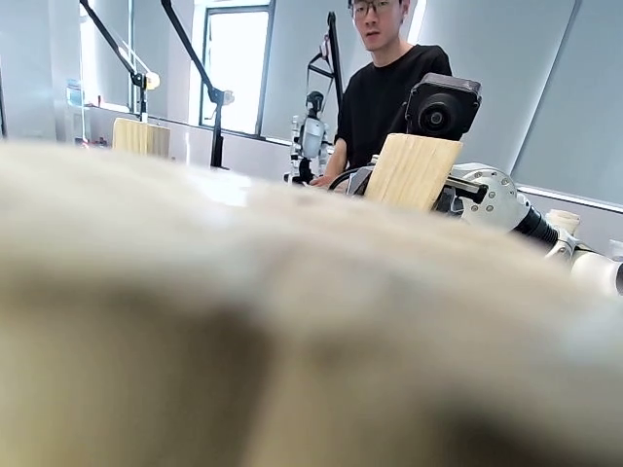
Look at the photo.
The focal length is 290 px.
- Say which is nearer to the lens: the surface at (75, 244) or the surface at (329, 260).
= surface at (75, 244)
- The surface at (137, 298) — depth? Answer in centimeters. Number only.
= 6.0
- Which is nearer in depth, the surface at (35, 177) or the surface at (27, 228)?
= surface at (27, 228)
- Is the surface at (479, 73) less than 410 centimeters out from the lens?
= yes
